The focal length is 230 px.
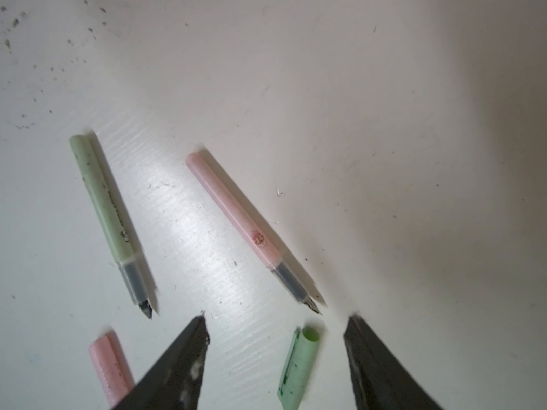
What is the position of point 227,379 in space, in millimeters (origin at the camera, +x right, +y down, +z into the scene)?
(-34, 121, 173)

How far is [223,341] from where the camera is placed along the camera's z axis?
167mm

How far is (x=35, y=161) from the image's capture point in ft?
0.524

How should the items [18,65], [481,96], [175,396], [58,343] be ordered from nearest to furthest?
[175,396] < [481,96] < [18,65] < [58,343]

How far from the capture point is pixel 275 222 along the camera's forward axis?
14.7 cm

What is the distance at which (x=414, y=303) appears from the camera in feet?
0.480

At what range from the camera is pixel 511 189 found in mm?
128

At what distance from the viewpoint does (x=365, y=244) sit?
14.3 centimetres

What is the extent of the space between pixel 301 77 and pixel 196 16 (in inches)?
2.74

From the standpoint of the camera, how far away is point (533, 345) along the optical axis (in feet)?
0.466

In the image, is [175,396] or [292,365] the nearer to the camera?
[175,396]

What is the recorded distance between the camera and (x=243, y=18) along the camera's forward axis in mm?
128

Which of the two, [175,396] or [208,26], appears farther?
[208,26]

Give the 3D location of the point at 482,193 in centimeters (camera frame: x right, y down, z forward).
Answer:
(12.0, -0.6, 13.0)

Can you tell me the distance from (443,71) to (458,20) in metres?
0.024

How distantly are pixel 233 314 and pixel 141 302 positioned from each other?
62 mm

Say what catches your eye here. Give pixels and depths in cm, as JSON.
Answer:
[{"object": "pink cap", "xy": [109, 369], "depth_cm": 17.3}, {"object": "green cap", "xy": [296, 369], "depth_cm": 15.3}, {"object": "pink pen", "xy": [234, 213], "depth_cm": 14.2}]
